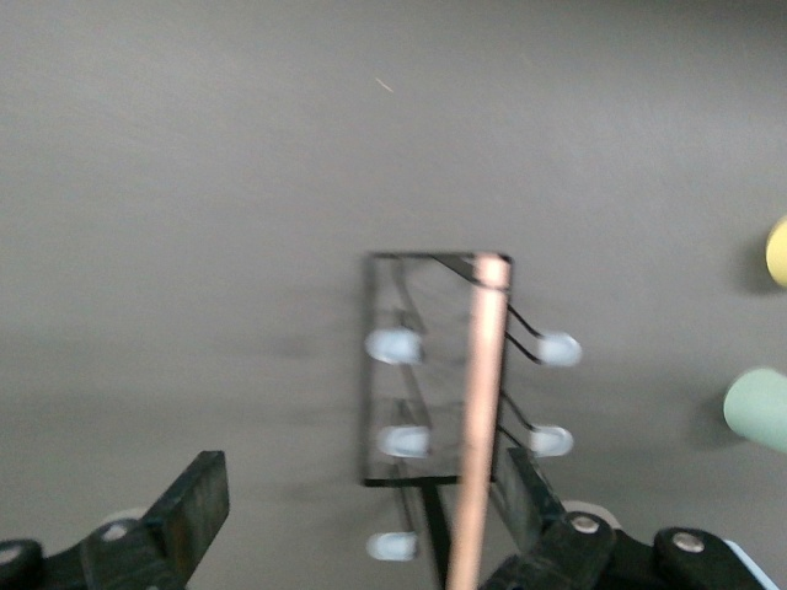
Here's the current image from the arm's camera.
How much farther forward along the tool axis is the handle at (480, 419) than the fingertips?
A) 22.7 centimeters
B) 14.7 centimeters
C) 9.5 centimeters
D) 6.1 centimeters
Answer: C
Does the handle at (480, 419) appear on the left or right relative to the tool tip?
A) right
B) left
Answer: A
